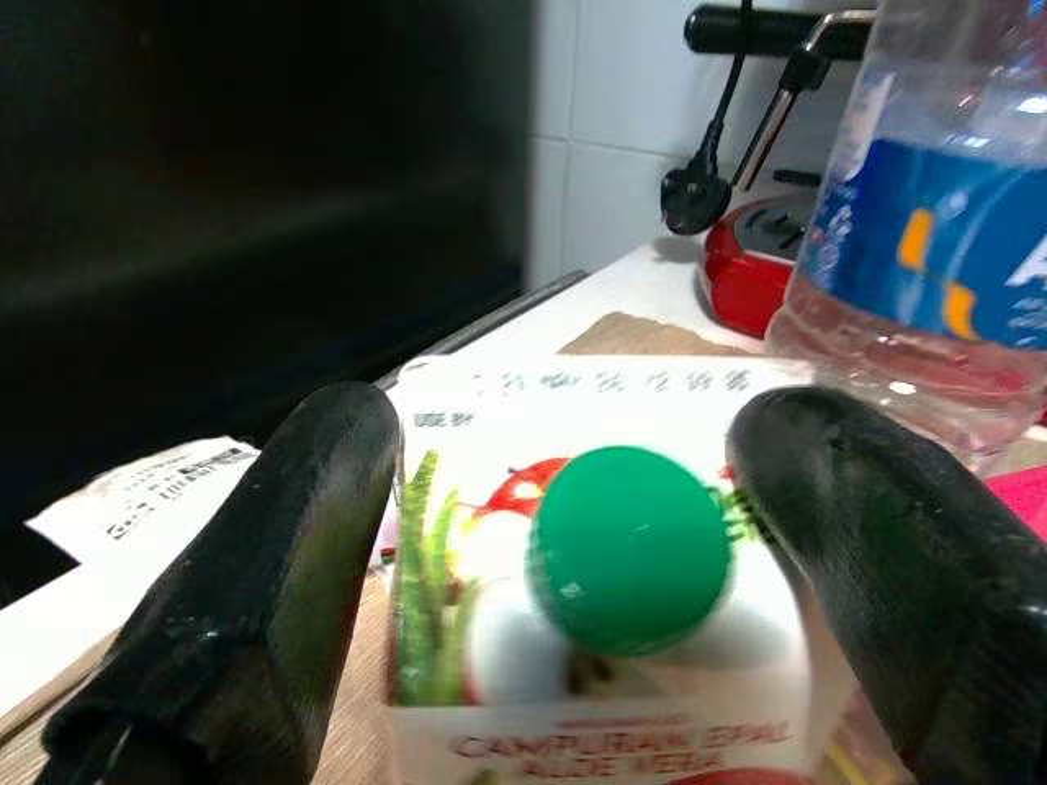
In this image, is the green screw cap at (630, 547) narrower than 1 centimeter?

nope

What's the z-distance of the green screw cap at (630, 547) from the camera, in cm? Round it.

around 8 centimeters

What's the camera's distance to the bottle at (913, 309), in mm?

around 124 millimeters

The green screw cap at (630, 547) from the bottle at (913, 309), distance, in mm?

around 83 millimeters

